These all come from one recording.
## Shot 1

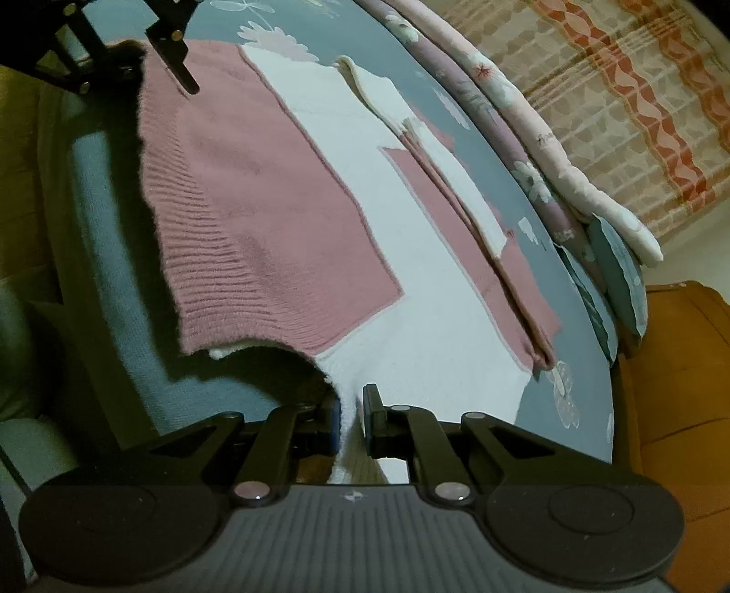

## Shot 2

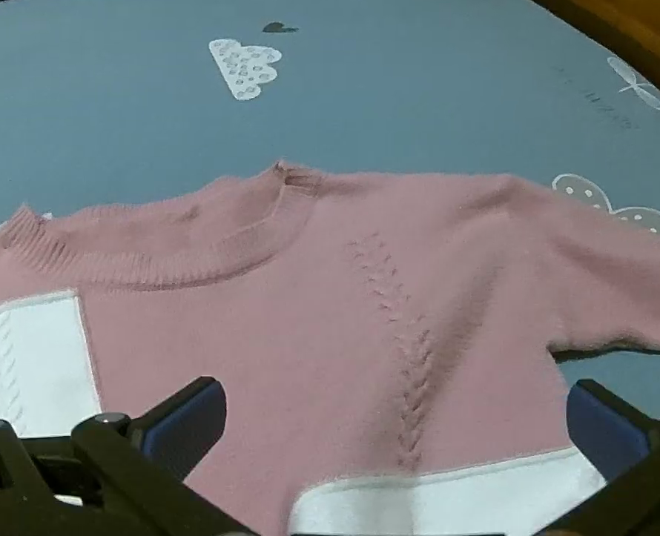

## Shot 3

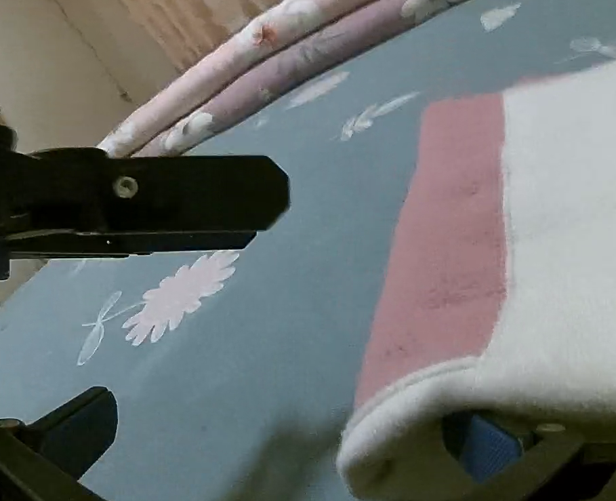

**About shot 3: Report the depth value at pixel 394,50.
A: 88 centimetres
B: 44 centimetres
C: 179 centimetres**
A: 88 centimetres

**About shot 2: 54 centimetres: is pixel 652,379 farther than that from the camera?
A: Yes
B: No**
B: No

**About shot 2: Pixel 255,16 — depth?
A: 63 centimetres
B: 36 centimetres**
A: 63 centimetres

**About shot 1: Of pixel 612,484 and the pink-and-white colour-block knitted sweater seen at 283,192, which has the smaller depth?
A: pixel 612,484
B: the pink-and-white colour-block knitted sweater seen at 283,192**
A: pixel 612,484

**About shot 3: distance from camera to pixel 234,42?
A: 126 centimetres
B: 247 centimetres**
A: 126 centimetres

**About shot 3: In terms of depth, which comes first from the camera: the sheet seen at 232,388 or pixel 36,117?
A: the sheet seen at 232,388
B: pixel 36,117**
A: the sheet seen at 232,388

